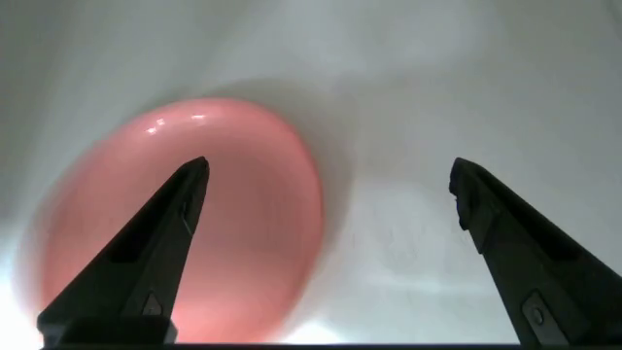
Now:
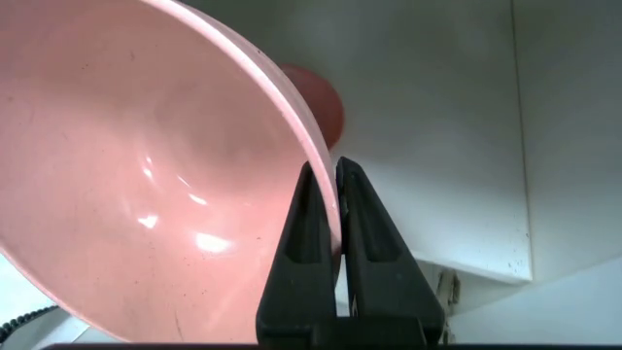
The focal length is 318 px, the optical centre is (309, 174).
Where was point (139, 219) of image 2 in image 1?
out of view
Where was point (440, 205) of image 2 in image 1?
out of view
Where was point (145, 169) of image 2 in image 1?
out of view
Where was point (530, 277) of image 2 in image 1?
out of view
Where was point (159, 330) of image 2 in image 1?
out of view
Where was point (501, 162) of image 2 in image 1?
out of view
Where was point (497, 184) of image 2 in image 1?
out of view
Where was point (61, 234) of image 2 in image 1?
out of view
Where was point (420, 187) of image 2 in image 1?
out of view
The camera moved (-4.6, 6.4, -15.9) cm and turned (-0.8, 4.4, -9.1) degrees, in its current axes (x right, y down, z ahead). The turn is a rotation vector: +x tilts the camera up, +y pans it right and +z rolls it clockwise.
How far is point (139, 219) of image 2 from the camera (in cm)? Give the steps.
Same point in image 1: out of view, so can't triangulate
Depth by eye ≈ 16.0 cm
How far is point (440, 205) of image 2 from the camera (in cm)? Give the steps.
Same point in image 1: out of view, so can't triangulate
Depth by eye ≈ 26.5 cm
